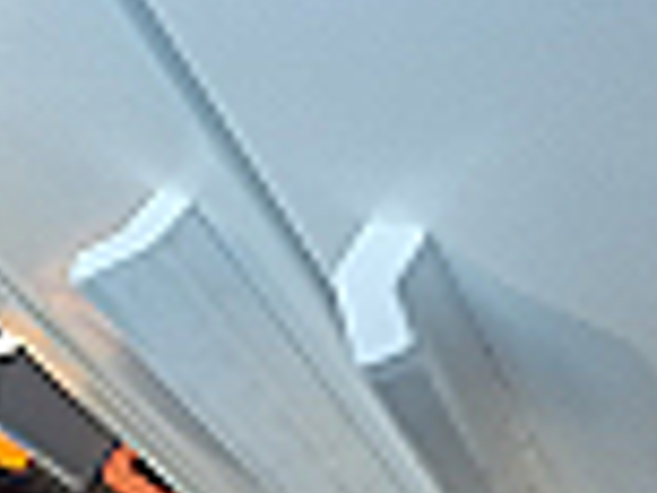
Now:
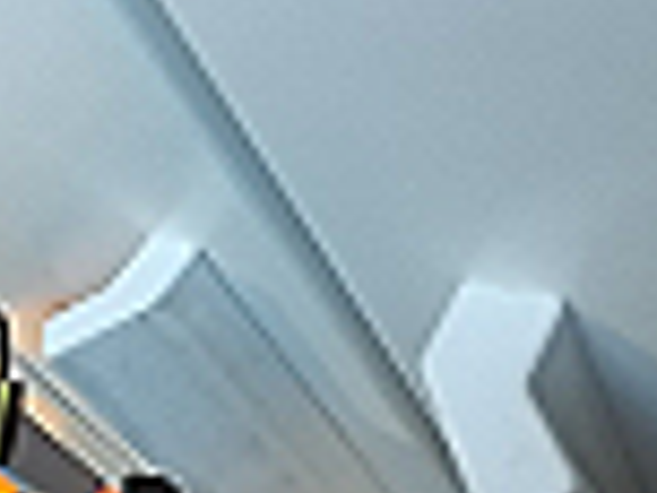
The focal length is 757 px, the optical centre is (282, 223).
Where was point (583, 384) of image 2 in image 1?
[446, 295]
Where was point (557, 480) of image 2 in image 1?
[399, 337]
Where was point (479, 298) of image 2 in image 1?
[377, 236]
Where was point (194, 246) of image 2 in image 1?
[189, 198]
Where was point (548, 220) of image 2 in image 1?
[409, 177]
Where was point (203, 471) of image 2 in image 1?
[190, 375]
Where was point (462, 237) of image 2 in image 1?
[362, 190]
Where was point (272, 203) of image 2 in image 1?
[241, 167]
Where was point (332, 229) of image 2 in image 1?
[286, 186]
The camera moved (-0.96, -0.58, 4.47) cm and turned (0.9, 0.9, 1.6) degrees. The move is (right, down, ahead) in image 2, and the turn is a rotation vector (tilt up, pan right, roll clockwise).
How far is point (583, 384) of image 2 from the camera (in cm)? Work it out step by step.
Same point in image 1: (446, 295)
Lens distortion: small
With the camera's turn undone = (446, 295) rotated by (-0.9, -0.9, -1.6) degrees = (436, 302)
Parallax in x = 436 - 583 = -147 px
Pixels from centre = 436 - 282 = 154 px
Depth = (focal length · move right - pixels from centre · move ahead) / parallax = (757 · (-0.96) - 154 · 4.47) / (-147) = (-726.72 - 688.38) / (-147) = -1415.1 / (-147) = 9.6 cm
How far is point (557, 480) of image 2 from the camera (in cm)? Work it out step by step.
Same point in image 1: (399, 337)
Lens distortion: small
With the camera's turn undone = (399, 337) rotated by (-0.9, -0.9, -1.6) degrees = (390, 346)
Parallax in x = 390 - 557 = -167 px
Pixels from centre = 390 - 282 = 108 px
Depth = (focal length · move right - pixels from centre · move ahead) / parallax = (757 · (-0.96) - 108 · 4.47) / (-167) = (-726.72 - 482.76) / (-167) = -1209.48 / (-167) = 7.2 cm
